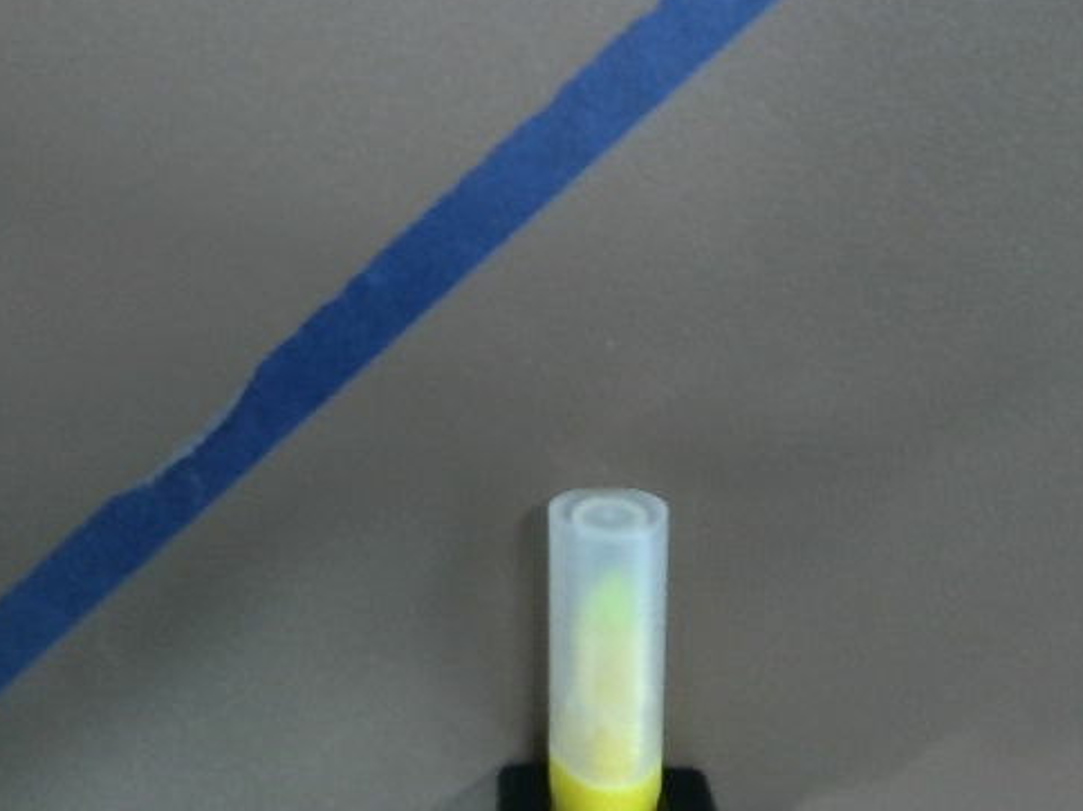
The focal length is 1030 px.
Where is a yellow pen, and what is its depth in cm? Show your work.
Location: (602, 644)
Edges: (548, 649), (664, 649)
Apparent size = 664 − 548 = 116 px
Real size ≈ 1.6 cm
Distance from the camera = focal length × real size / apparent size = 1030 × 1.6 / 116 = 14.2 cm
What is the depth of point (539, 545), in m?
0.145
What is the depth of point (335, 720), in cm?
15.2
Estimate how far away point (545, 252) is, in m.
0.137
